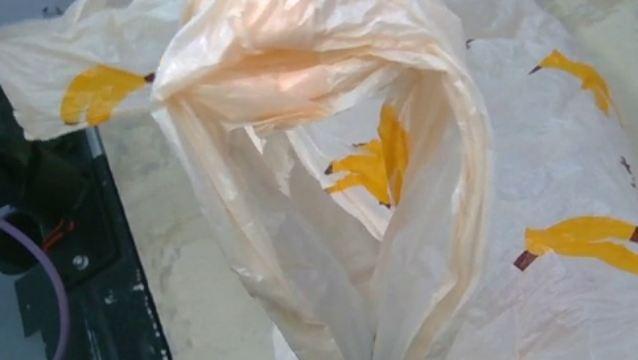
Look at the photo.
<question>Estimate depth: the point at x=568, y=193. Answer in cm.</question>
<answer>23.6 centimetres</answer>
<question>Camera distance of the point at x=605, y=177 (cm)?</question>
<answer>24.0 centimetres</answer>
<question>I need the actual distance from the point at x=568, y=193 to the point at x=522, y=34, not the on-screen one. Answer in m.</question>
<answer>0.103 metres</answer>
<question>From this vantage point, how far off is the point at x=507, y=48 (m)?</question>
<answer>0.285 metres</answer>
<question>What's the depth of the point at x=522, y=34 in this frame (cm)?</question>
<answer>29.8 centimetres</answer>
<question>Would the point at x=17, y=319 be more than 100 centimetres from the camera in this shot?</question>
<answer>No</answer>
